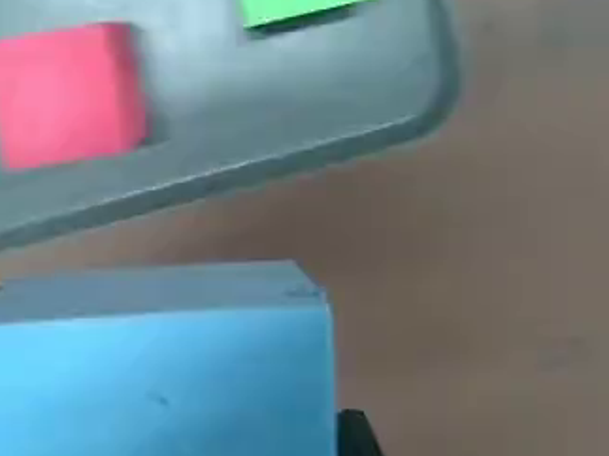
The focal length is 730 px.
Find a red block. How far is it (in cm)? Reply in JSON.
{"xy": [65, 89], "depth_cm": 32.7}
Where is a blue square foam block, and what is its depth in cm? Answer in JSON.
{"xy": [123, 428], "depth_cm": 10.5}
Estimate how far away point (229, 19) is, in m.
0.38
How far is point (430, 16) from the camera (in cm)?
37.5
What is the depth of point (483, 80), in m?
0.38
